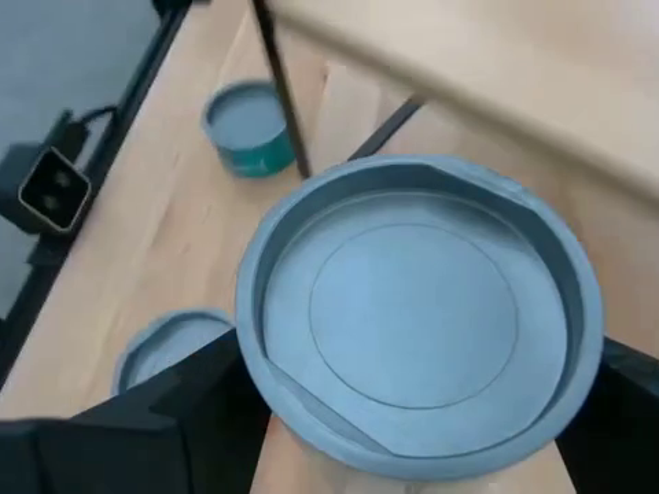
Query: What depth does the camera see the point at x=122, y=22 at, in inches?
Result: It's roughly 18.4 inches from the lens.
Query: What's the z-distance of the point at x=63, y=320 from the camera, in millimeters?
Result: Depth: 287 millimeters.
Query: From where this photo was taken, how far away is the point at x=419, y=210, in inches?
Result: 3.6 inches or so.
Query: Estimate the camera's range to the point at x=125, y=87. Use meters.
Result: 0.415 meters, roughly.
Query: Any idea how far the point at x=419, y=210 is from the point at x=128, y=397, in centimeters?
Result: Close to 6.2 centimeters.
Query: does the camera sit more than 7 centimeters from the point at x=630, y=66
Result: yes
